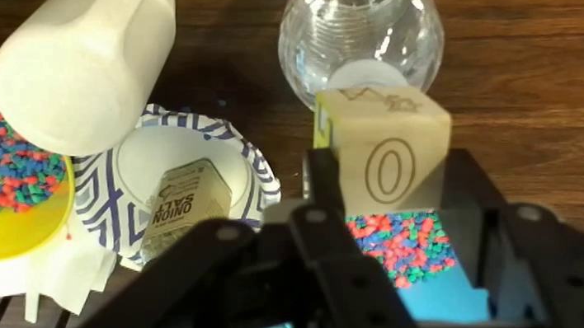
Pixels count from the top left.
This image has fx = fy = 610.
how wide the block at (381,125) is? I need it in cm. Around 3.0 centimetres.
